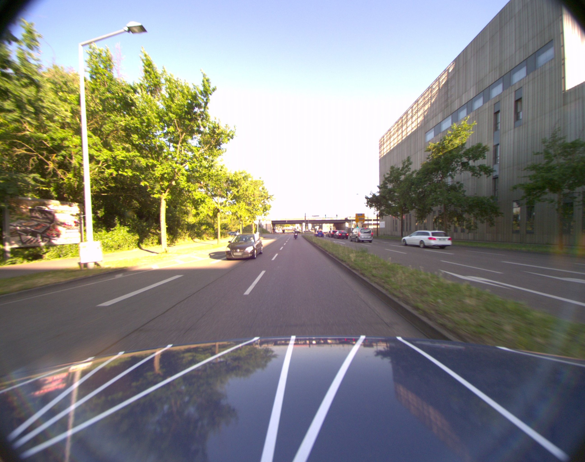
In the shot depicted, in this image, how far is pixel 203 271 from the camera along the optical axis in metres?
8.81

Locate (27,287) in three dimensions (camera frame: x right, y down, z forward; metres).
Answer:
(-8.29, 1.69, 6.40)

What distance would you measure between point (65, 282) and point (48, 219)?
388 inches

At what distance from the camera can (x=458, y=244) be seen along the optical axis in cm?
1487

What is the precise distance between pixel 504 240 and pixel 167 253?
34197 millimetres

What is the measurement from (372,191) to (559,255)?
30.6 metres

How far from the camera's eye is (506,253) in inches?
579

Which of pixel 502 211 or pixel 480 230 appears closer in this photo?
pixel 502 211

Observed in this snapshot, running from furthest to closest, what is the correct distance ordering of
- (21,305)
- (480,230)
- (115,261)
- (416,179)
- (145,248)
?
1. (480,230)
2. (416,179)
3. (145,248)
4. (115,261)
5. (21,305)

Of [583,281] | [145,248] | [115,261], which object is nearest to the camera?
[583,281]

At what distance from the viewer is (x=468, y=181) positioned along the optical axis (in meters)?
28.5

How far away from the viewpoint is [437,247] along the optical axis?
610 inches

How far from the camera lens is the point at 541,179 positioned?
41.9 feet

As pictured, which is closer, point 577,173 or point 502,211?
point 577,173

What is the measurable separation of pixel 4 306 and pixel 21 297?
1.39ft

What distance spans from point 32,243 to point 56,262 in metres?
2.40

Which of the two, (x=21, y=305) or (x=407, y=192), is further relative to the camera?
(x=407, y=192)

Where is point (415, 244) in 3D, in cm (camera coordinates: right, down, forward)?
(1088, 103, 1831)

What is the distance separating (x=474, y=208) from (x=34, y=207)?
33808mm

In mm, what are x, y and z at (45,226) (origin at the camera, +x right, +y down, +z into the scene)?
(-15274, -427, 12657)

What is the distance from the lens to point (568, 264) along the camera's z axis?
9822 millimetres

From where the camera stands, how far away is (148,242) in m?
20.4

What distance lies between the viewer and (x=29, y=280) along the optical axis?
737 centimetres
